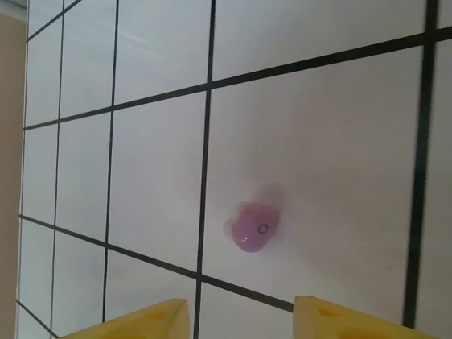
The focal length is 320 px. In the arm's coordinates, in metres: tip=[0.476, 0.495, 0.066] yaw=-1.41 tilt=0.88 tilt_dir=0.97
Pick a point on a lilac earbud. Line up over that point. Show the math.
Lilac earbud: at (254, 227)
Spot straight below the gripper: (313, 290)
Error right in the image ≈ -0.021 m
Error up in the image ≈ 0.025 m
Image right, in the arm's axes = (cos(yaw), sin(yaw)) = (cos(-1.41), sin(-1.41)) = (0.160, -0.987)
Image up, in the arm's axes = (-sin(yaw), cos(yaw)) = (0.987, 0.160)
Move = error right × image right + error up × image up = -0.021 × (0.160, -0.987) + 0.025 × (0.987, 0.160) = (0.021, 0.025) m
New position = tip + move = (0.476, 0.495) + (0.021, 0.025) = (0.497, 0.520) m
Distance to move = √(0.021² + 0.025²) = 0.033 m
Lined up to begin with (within 0.02 m)? 0.033 ≥ 0.02, so no
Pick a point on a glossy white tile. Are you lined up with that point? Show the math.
Glossy white tile: at (83, 137)
Spot straight below the gripper: (313, 290)
Error right in the image ≈ -0.199 m
Error up in the image ≈ 0.102 m
Image right, in the arm's axes = (cos(yaw), sin(yaw)) = (cos(-1.41), sin(-1.41)) = (0.160, -0.987)
Image up, in the arm's axes = (-sin(yaw), cos(yaw)) = (0.987, 0.160)
Move = error right × image right + error up × image up = -0.199 × (0.160, -0.987) + 0.102 × (0.987, 0.160) = (0.069, 0.213) m
New position = tip + move = (0.476, 0.495) + (0.069, 0.213) = (0.545, 0.708) m
Distance to move = √(0.069² + 0.213²) = 0.224 m
Lined up (within 0.02 m)? 0.224 ≥ 0.02, so no
